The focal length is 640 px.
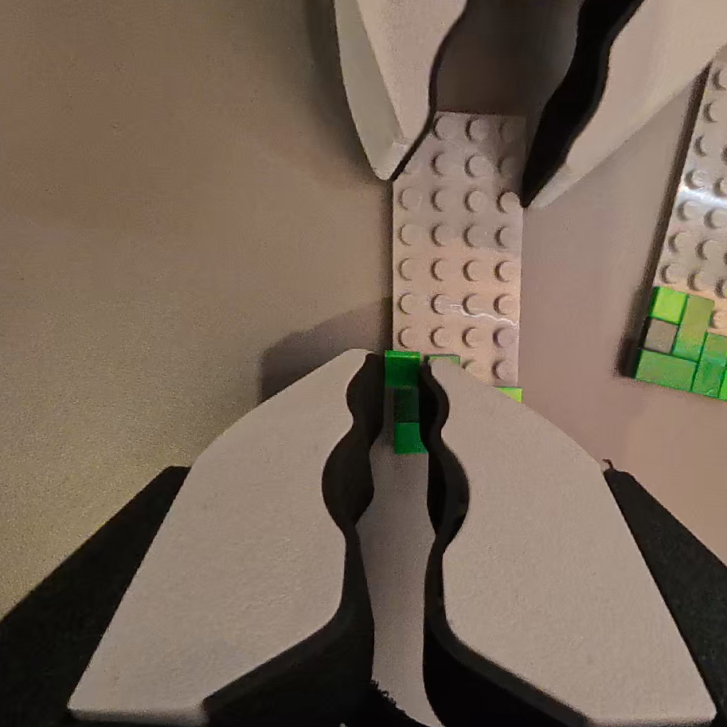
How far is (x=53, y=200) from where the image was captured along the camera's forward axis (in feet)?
0.499

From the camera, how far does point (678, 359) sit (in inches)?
6.35

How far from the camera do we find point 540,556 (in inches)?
3.06

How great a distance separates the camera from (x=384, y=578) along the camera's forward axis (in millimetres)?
165

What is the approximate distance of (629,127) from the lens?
0.136 metres

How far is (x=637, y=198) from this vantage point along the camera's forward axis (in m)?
0.164

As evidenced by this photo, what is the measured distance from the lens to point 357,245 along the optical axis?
0.520 feet

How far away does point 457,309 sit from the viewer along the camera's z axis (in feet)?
0.520

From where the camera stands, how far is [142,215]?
15.4cm
